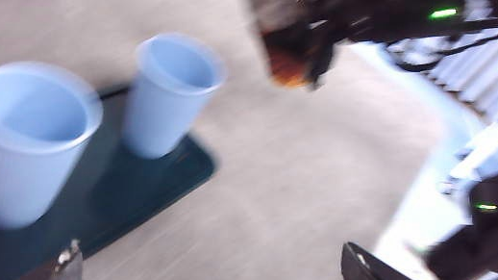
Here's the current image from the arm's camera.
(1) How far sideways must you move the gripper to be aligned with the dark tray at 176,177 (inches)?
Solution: left 1.6 inches
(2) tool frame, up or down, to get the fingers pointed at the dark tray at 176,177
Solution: down
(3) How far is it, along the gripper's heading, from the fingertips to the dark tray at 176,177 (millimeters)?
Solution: 343 millimeters
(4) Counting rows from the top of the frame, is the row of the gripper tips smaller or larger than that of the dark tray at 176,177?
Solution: larger
